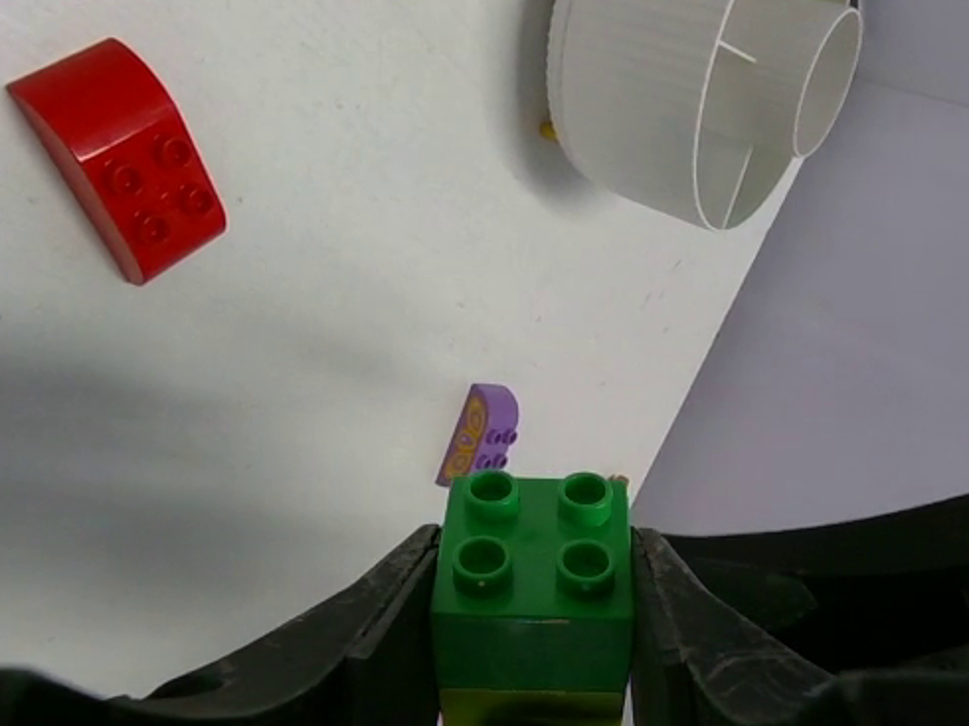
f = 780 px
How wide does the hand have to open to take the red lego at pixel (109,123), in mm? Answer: about 35 mm
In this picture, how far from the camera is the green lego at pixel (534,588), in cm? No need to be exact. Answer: about 12 cm
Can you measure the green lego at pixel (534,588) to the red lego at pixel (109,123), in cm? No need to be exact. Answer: about 18 cm
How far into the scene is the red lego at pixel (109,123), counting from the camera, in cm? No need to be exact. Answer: about 20 cm
